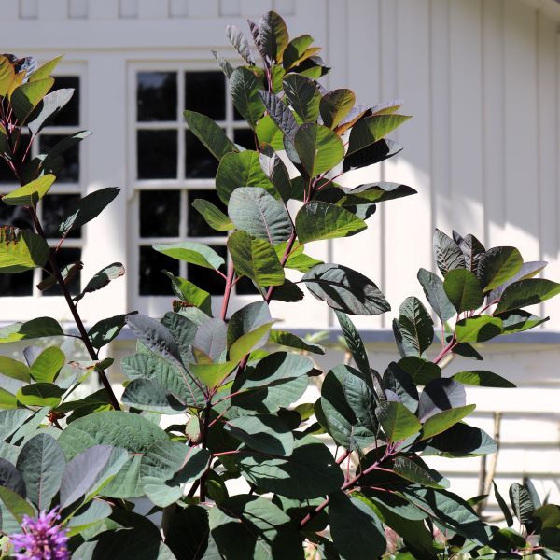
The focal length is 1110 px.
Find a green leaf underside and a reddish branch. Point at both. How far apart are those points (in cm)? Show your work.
Green leaf underside: pixel (253, 530), depth ≈ 118.5 cm
Reddish branch: pixel (62, 280), depth ≈ 125.1 cm
Difference across the image ≈ 34.4 cm
Depth difference = 125.1 − 118.5 = 6.6 cm
Straight-line distance = √(difference across the image² + depth difference²) = √(34.4² + 6.6²) = 35.0 cm
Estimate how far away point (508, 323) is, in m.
1.238
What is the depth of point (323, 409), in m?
1.214
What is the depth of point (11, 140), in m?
1.247
